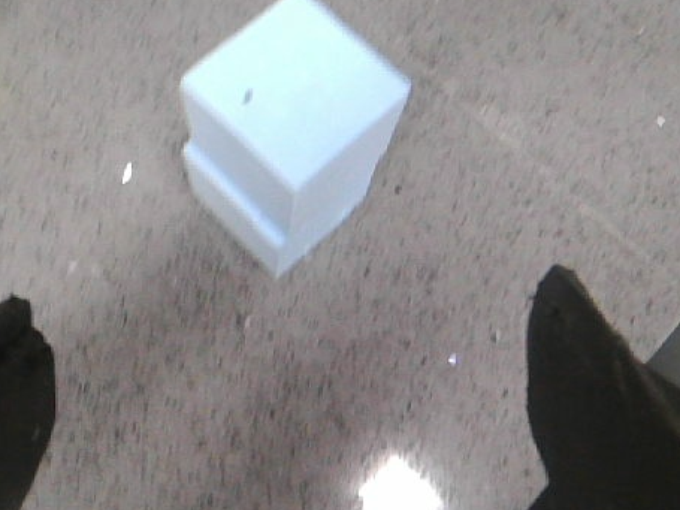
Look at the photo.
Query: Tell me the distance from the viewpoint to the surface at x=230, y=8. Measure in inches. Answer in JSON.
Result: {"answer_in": 15.4}
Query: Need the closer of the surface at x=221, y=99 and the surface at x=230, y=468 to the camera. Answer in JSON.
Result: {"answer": "surface at x=221, y=99"}
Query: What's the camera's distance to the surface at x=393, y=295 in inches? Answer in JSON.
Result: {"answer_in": 14.0}
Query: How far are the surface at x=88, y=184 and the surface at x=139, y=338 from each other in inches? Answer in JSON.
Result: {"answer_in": 3.2}
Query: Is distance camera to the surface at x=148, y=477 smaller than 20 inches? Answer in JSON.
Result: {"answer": true}
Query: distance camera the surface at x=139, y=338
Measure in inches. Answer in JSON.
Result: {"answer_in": 13.3}
